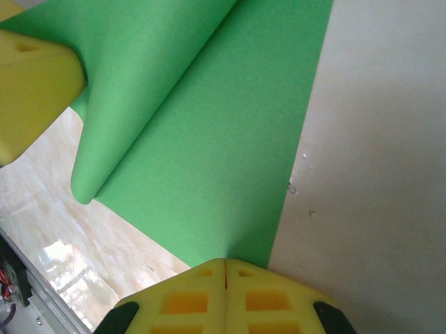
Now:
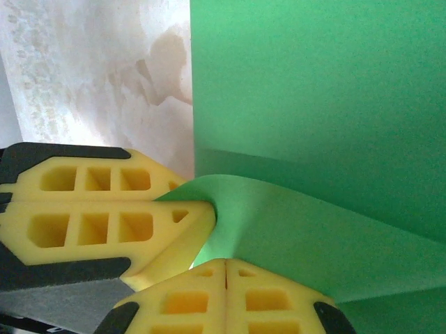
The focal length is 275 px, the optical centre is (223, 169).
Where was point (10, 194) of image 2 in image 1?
out of view
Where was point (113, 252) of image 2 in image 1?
out of view
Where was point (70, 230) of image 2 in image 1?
out of view
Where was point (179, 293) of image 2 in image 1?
moved
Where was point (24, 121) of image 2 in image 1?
out of view
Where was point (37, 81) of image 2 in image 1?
out of view
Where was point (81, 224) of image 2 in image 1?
out of view
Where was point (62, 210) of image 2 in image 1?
out of view
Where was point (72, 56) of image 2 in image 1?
out of view
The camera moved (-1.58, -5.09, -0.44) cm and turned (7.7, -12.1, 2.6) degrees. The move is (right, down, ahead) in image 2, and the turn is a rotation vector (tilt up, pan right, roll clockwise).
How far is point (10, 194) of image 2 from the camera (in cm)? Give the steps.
In image 1: out of view, so can't triangulate
Depth: about 8.1 cm
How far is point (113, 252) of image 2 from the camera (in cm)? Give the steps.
In image 1: out of view, so can't triangulate
Depth: about 7.7 cm
